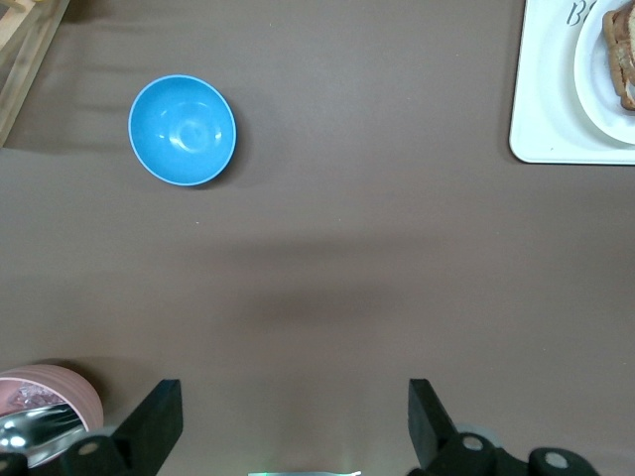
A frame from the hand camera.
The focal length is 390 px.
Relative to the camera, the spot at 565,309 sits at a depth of 23 in.
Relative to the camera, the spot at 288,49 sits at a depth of 20 in.
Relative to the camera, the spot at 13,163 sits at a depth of 21 in.
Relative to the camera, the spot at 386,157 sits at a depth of 21 in.
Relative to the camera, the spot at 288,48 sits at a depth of 20 in.
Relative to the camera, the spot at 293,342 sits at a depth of 24 in.
